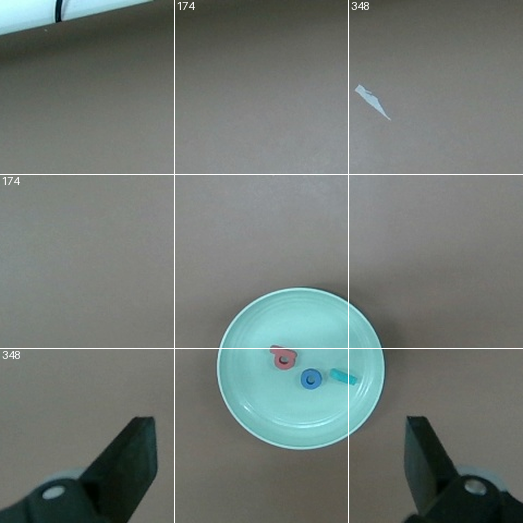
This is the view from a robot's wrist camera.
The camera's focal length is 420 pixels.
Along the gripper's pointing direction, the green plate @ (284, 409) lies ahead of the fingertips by 34.9cm.
